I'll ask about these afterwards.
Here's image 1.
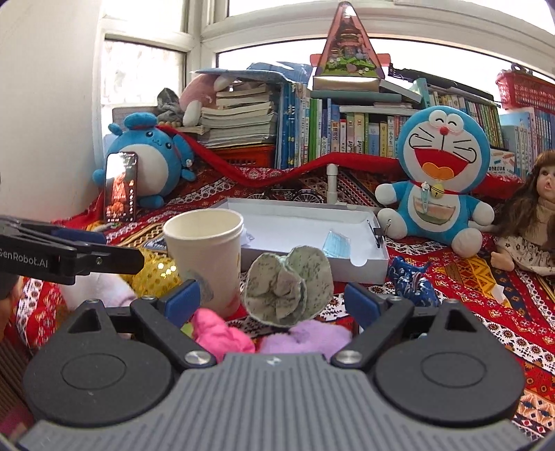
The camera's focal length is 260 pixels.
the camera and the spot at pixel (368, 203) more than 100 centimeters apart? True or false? False
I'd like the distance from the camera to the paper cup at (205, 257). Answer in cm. 20.9 centimeters
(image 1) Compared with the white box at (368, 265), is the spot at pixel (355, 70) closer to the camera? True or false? False
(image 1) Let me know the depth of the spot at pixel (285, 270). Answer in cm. 22.7 centimeters
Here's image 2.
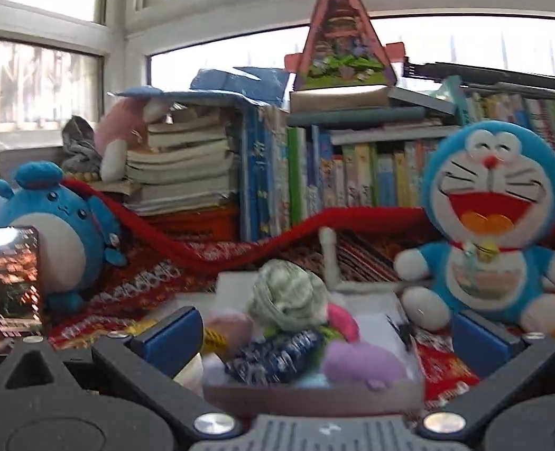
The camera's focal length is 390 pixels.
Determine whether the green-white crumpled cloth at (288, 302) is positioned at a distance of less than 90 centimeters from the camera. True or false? True
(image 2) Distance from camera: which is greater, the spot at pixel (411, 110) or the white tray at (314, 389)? The spot at pixel (411, 110)
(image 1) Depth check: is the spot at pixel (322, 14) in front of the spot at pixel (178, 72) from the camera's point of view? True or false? True
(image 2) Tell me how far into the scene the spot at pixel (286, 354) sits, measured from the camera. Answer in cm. 32.2 centimeters
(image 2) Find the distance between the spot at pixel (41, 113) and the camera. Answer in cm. 69.2 centimeters
